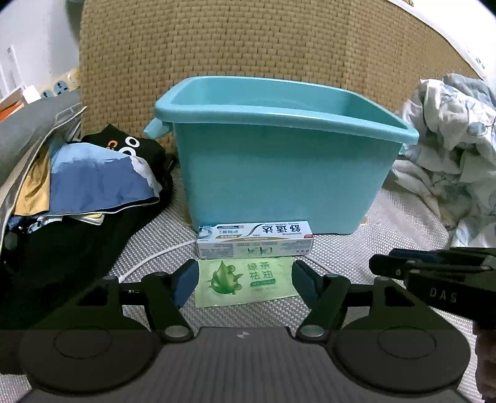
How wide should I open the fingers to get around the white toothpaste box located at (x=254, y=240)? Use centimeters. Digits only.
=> 3.7
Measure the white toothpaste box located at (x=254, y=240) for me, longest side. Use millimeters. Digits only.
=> 120
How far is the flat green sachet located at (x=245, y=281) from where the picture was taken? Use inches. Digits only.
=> 8.7
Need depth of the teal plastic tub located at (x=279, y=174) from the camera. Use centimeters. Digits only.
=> 21.2
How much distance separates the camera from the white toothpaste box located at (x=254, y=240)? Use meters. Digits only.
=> 0.233
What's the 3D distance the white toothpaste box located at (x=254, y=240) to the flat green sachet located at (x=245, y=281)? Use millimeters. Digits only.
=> 42
